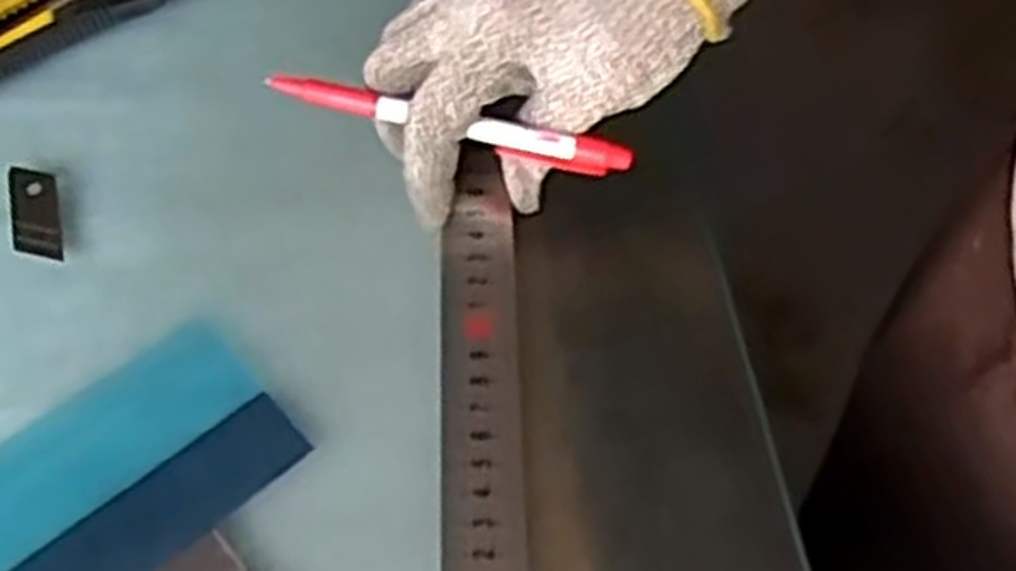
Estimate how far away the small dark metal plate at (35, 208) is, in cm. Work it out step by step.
Edges: (33, 168), (39, 257)
Real size parallel to the image plane ≈ 3.5 cm
Size in pixels = √((39 - 33)² + (257 - 168)²) = 89 px
Focal length ≈ 1200 px
Distance from the camera = focal length × real size / size in pixels = 1200 × 3.5 / 89 = 47.2 cm
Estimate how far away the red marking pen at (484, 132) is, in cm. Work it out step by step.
Edges: (266, 85), (633, 164)
Real size parallel to the image plane ≈ 14.1 cm
Size in pixels = √((633 - 266)² + (164 - 85)²) = 375 px
Distance from the camera = focal length × real size / size in pixels = 1200 × 14.1 / 375 = 45.1 cm
